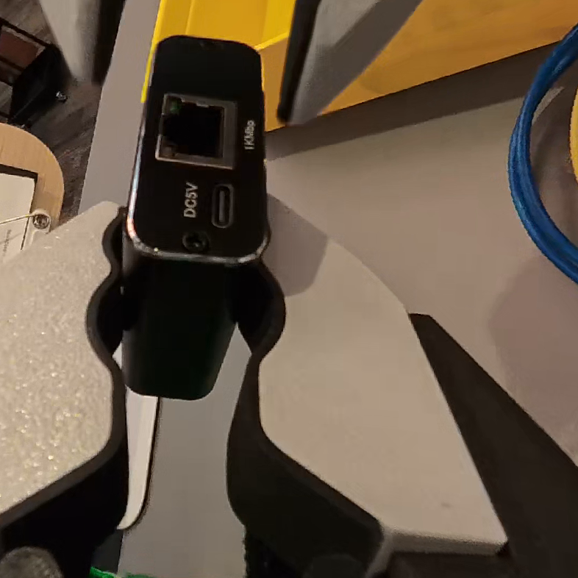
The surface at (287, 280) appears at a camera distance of 102 millimeters.
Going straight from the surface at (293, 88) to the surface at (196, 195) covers 29 millimeters.
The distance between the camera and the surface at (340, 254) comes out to 110 millimeters.
